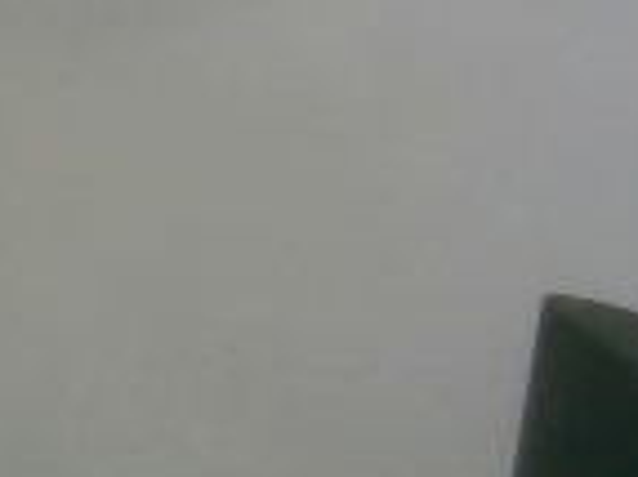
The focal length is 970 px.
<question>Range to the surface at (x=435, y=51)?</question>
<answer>0.271 meters</answer>
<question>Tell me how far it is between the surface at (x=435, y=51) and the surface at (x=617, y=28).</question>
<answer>0.052 meters</answer>
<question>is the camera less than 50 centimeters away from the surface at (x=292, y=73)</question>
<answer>yes</answer>
